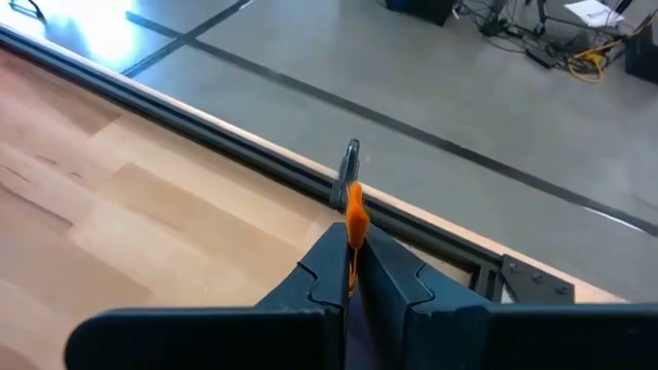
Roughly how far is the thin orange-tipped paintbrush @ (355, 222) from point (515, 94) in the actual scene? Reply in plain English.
roughly 220.5 centimetres
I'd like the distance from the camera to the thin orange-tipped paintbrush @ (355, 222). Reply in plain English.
I'd say 9.2 centimetres.
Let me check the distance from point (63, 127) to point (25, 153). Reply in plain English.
4.1 centimetres or so.
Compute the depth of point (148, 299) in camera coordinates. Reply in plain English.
Roughly 25.3 centimetres.
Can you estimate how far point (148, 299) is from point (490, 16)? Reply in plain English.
Around 272.0 centimetres.
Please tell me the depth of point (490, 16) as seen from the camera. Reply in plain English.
Depth: 231.1 centimetres.
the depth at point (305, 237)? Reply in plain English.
Around 29.9 centimetres.
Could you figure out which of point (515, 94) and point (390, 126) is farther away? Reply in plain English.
Looks like point (515, 94).
